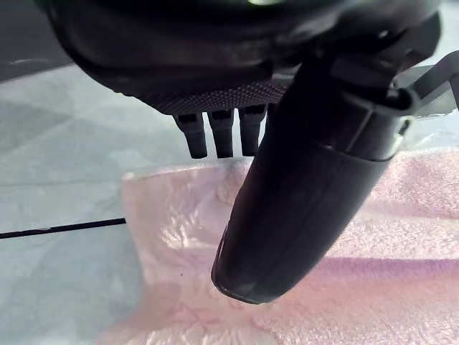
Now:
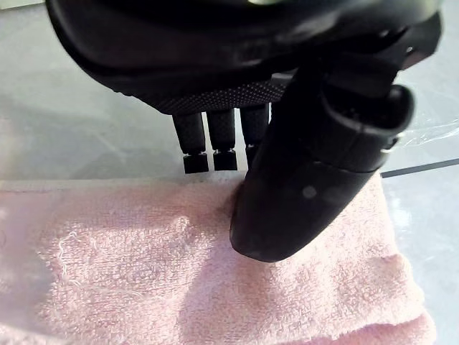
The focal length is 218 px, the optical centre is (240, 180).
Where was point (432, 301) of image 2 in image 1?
out of view
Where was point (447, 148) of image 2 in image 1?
out of view
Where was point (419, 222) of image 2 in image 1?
out of view
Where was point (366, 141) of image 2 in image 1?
on the gripper
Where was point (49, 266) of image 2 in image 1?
hidden
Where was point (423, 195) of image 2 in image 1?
out of view
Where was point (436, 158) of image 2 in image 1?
out of view
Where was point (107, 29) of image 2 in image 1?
on the gripper
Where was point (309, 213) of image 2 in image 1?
on the gripper
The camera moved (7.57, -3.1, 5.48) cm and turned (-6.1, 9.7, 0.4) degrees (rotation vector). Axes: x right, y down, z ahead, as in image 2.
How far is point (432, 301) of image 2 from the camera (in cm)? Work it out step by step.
In image 1: out of view, so can't triangulate
Depth ≈ 21.1 cm
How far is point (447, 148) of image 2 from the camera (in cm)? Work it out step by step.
In image 1: out of view, so can't triangulate
Depth ≈ 22.6 cm
